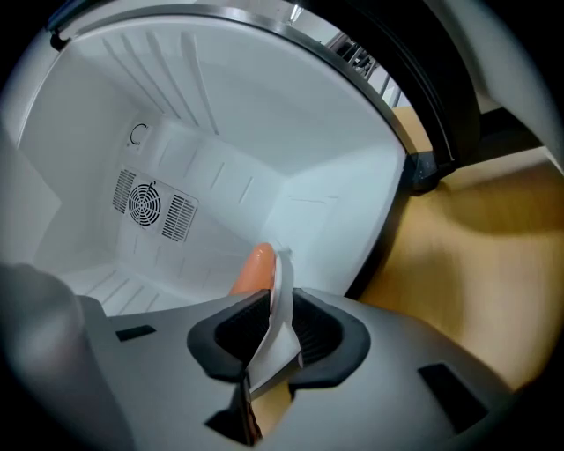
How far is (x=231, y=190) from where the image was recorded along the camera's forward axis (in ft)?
0.795

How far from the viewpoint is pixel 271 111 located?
0.101 meters

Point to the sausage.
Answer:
[255, 269]

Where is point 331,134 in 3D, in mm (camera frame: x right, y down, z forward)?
(45, -79, 100)

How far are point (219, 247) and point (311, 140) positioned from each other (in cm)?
24.5

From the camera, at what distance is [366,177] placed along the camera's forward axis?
9.1 centimetres

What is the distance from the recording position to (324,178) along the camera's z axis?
14.5cm

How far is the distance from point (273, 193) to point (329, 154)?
15.2 cm

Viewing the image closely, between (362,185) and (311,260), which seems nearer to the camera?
(362,185)

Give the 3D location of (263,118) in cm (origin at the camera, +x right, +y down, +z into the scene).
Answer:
(-1.8, -10.9, 11.6)

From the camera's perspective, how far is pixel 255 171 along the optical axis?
0.810 ft

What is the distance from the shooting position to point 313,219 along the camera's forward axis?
136mm

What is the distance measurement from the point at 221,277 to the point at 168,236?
0.459 feet

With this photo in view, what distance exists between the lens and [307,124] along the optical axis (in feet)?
0.333

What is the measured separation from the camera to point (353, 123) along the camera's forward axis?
0.251 ft

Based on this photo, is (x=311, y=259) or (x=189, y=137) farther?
(x=189, y=137)

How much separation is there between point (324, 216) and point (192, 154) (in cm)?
25.4

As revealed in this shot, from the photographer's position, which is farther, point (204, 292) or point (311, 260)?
point (204, 292)
